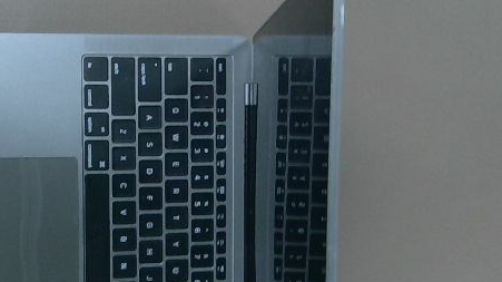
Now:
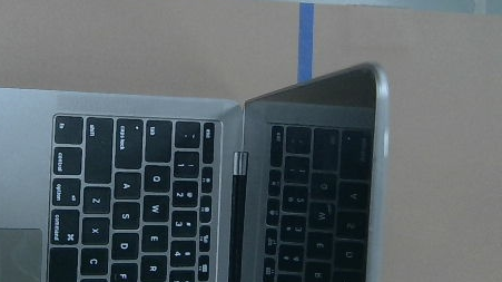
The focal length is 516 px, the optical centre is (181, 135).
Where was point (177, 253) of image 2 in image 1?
[197, 177]
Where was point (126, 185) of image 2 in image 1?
[148, 117]
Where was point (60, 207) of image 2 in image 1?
[92, 138]
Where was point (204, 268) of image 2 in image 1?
[221, 189]
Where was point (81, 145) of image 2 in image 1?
[108, 82]
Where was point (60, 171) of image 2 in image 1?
[90, 105]
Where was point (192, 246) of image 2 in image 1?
[210, 170]
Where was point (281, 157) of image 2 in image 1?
[287, 86]
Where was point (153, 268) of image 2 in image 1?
[176, 190]
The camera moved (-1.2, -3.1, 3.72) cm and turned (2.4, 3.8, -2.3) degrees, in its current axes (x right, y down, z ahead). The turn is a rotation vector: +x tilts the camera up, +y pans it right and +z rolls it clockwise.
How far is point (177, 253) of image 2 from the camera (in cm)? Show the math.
Match in image 1: (197, 177)
Lens distortion: small
Corrected for the turn = (197, 177) rotated by (-2.4, -3.8, 2.3) degrees = (161, 199)
Shift in y = 199 − 253 = -54 px
Pixels from centre = 199 − 135 = 64 px
Depth = (focal length × move down − pixels from centre × move ahead) / shift = (516 × (-3.1) − 64 × 3.72) / (-54) = (-1599.6 − 238.08) / (-54) = -1837.68 / (-54) = 34.0 cm
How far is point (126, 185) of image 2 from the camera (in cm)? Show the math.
Match in image 1: (148, 117)
Lens distortion: small
Corrected for the turn = (148, 117) rotated by (-2.4, -3.8, 2.3) degrees = (114, 137)
Shift in y = 137 − 185 = -48 px
Pixels from centre = 137 − 135 = 2 px
Depth = (focal length × move down − pixels from centre × move ahead) / shift = (516 × (-3.1) − 2 × 3.72) / (-48) = (-1599.6 − 7.44) / (-48) = -1607.04 / (-48) = 33.5 cm
